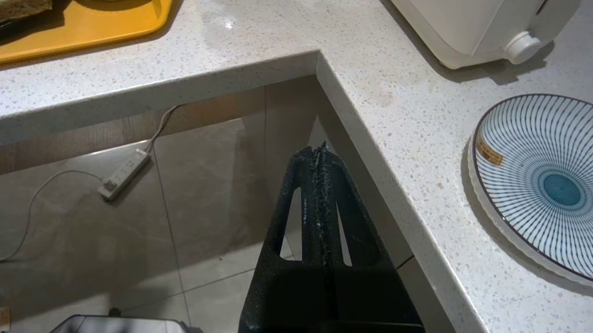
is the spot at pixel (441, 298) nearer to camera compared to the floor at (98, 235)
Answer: Yes.
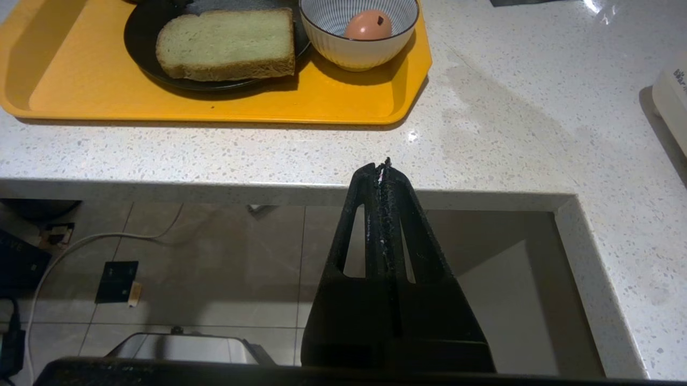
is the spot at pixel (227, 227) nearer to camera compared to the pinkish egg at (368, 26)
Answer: No.
